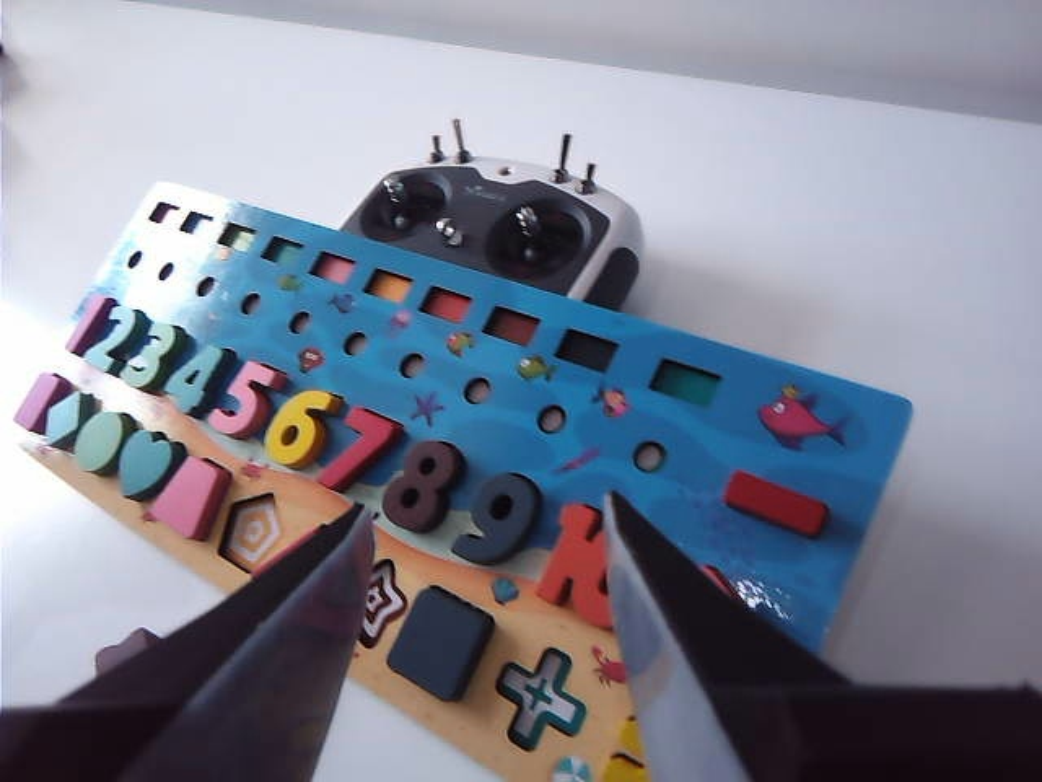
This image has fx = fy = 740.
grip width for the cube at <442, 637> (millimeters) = 34
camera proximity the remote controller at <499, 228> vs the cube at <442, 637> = cube
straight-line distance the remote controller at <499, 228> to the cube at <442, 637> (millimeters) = 201
